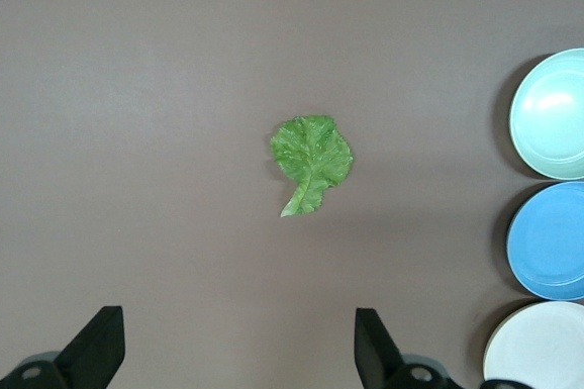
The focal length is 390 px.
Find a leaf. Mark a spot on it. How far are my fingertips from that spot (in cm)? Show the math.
Where the fingertips would meet: at (239, 330), depth: about 16.4 cm
Leaf: at (311, 152), depth: about 60.8 cm
Ahead = object depth - fingertip depth = 60.8 - 16.4 = 44.4 cm
Right of the fingertips: about 8.4 cm
Down from the fingertips: about -10.9 cm
Total distance = sqrt(ahead^2 + right^2 + down^2) = sqrt(44.4^2 + 8.4^2 + (-10.9)^2) = 46.5 cm
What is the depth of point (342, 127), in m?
0.619
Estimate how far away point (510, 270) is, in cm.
65.2
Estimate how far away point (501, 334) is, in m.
0.654
